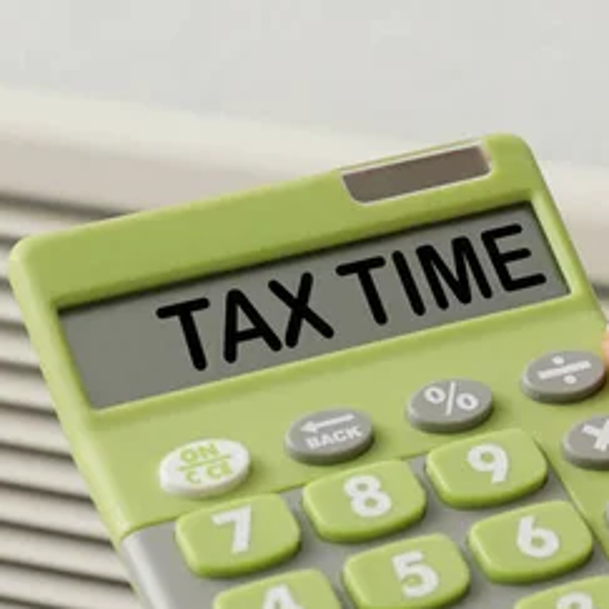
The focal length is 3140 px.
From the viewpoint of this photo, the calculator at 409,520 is 59.5 cm away.
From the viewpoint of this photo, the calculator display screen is 62.2 cm away.
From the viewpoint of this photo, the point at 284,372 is 61.5 cm away.
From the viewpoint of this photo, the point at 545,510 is 59.8 cm away.
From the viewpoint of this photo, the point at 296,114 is 76.4 cm away.
